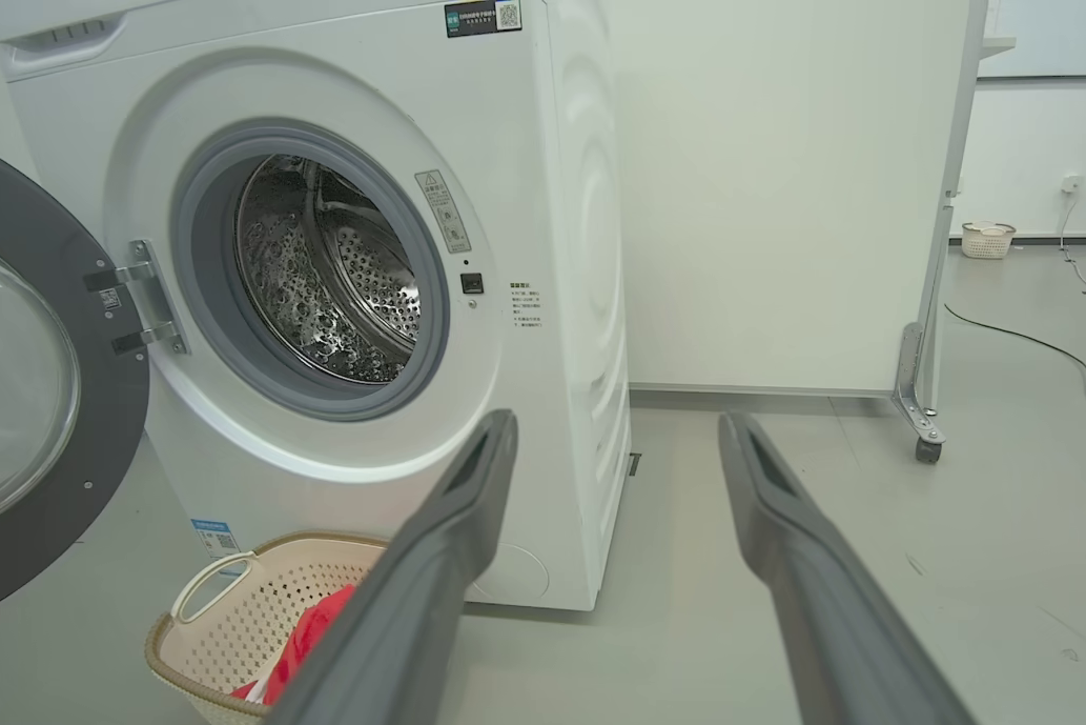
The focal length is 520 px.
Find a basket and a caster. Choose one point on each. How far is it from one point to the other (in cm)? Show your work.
Basket: pixel (212, 645), depth ≈ 56.7 cm
Caster: pixel (927, 450), depth ≈ 97.0 cm
Difference across the image ≈ 107.8 cm
Depth difference = 97.0 − 56.7 = 40.3 cm
Distance = √(difference across the image² + depth difference²) = √(107.8² + 40.3²) = 115.1 cm
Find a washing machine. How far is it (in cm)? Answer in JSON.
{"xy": [306, 264], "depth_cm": 76.2}
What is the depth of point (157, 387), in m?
0.606
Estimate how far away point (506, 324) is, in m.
0.505
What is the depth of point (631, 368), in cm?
117.6
